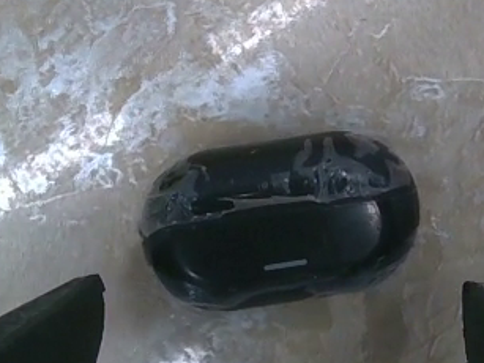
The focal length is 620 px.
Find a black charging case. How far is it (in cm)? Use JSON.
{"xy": [309, 215], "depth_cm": 13.9}
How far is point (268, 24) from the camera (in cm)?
15.5
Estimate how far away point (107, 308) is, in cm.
16.6
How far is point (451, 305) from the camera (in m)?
0.170
